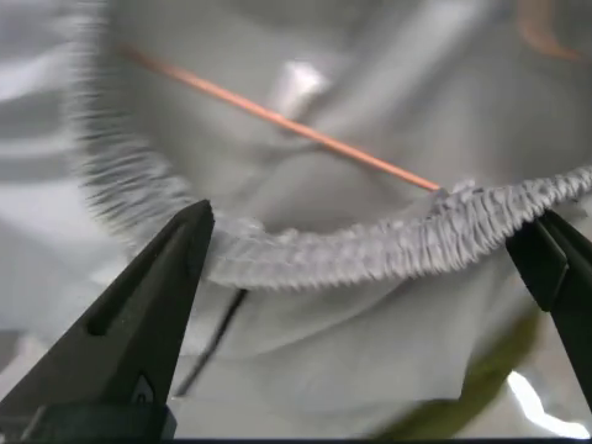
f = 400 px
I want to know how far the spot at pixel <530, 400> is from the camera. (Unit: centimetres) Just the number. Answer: 126.1
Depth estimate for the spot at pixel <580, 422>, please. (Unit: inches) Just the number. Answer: 48.7
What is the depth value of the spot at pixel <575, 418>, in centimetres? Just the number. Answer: 124.1
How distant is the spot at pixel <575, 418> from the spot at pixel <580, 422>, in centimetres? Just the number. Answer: 1.9
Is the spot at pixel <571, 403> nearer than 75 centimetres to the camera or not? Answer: Nope.
